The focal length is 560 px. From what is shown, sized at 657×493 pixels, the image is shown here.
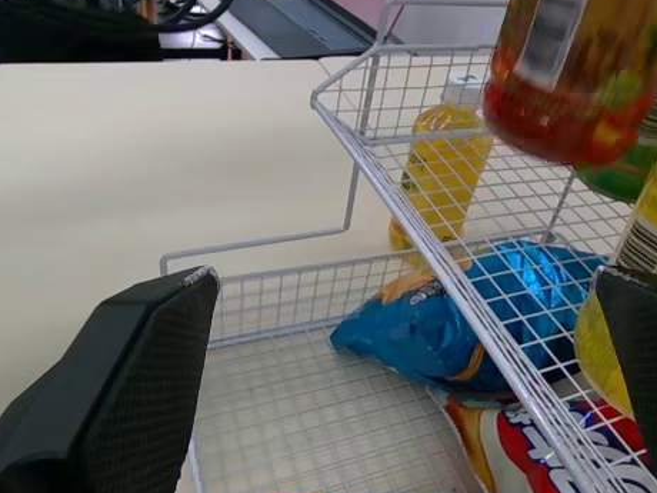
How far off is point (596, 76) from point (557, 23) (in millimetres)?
23

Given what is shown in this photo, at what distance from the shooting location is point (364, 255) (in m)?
0.45

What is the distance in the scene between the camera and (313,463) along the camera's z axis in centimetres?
31.2

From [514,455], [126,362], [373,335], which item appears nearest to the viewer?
[126,362]

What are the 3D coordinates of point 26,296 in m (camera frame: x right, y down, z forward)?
(-0.201, 0.033, 0.388)

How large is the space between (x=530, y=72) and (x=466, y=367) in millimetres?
155

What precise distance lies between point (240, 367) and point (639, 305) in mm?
297

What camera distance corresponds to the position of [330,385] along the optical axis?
353mm

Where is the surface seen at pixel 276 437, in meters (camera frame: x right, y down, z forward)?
(-0.029, 0.108, 0.322)

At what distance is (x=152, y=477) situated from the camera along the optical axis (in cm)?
7.4

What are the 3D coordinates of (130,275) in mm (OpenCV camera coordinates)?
(-140, 20, 410)

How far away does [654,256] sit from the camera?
16.7cm

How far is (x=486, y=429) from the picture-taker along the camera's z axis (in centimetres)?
28.6

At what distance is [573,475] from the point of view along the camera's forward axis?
13.4cm

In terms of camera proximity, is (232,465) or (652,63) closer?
(652,63)

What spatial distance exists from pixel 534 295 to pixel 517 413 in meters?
0.06

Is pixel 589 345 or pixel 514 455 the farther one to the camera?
pixel 514 455

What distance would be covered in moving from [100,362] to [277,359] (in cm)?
30.2

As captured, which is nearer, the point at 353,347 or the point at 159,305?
the point at 159,305

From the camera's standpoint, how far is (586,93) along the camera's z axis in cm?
19.2

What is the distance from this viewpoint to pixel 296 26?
113.8 centimetres

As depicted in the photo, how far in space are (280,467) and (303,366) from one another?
7.0cm

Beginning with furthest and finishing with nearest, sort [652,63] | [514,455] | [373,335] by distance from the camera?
[373,335] > [514,455] > [652,63]
